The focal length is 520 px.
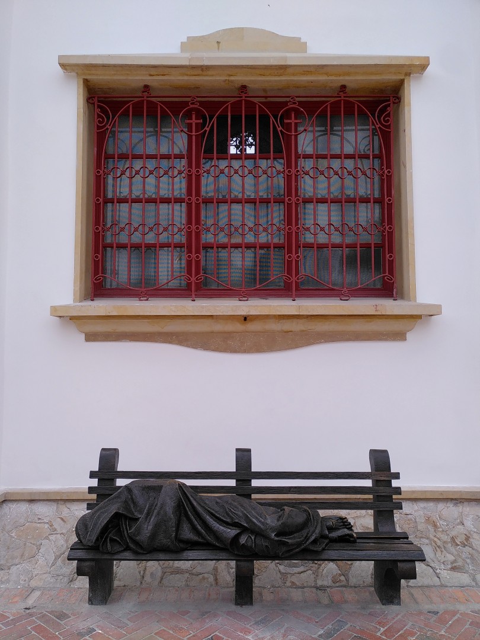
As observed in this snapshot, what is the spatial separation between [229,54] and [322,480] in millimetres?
3465

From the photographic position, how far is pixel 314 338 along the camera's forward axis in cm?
415

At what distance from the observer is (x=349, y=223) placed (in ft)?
14.8

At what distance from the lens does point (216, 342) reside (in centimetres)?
414

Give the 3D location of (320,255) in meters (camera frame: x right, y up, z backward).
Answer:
(0.69, 0.56, -4.49)

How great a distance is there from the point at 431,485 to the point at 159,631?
2.24m

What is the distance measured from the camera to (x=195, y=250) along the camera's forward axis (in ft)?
14.5

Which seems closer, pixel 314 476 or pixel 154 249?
pixel 314 476

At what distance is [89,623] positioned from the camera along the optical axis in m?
3.18

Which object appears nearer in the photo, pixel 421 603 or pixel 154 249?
pixel 421 603

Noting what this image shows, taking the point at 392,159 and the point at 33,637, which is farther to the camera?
the point at 392,159

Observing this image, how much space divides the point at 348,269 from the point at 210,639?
2931mm

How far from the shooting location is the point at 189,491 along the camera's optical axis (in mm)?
3311

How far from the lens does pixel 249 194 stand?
4.50 m

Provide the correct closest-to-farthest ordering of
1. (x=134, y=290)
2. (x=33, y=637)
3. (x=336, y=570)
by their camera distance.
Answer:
(x=33, y=637) < (x=336, y=570) < (x=134, y=290)

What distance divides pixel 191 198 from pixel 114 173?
0.69 metres

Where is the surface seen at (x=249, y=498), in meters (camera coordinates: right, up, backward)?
(0.06, -1.22, -3.57)

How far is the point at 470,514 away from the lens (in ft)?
13.1

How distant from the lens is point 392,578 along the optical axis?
132 inches

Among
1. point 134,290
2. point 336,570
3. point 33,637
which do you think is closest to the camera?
point 33,637

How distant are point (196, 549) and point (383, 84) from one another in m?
3.80

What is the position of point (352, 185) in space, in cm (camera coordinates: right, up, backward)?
(97, 116, -451)

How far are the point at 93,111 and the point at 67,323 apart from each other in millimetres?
1827
